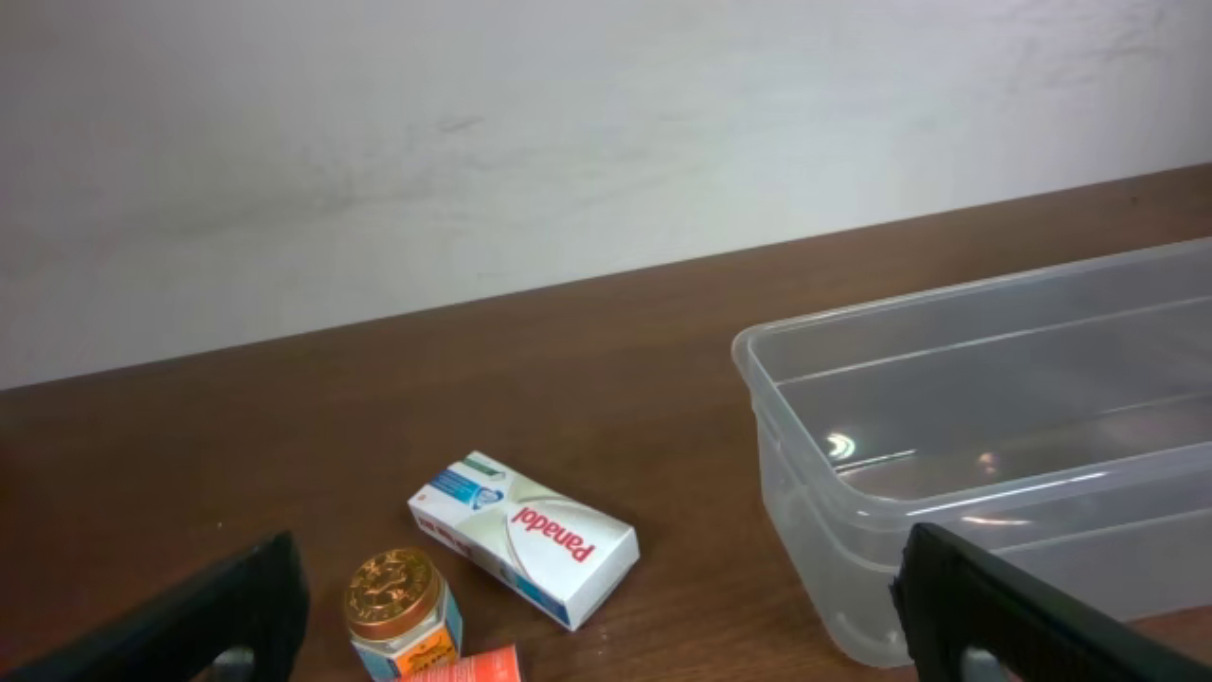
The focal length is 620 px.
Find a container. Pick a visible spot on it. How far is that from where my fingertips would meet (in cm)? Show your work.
Where the fingertips would meet: pixel (601, 561), depth ≈ 9.5 cm
Container: pixel (402, 609), depth ≈ 24.1 cm
Ahead = object depth - fingertip depth = 24.1 - 9.5 = 14.6 cm
Right of the fingertips ≈ -8.0 cm
Down from the fingertips ≈ 7.1 cm
Distance = √(ahead² + right² + down²) = √(14.6² + (-8.0)² + 7.1²) = 18.1 cm
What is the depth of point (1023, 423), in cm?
35.3
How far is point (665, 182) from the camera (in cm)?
59.4
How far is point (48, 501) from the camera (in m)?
0.428
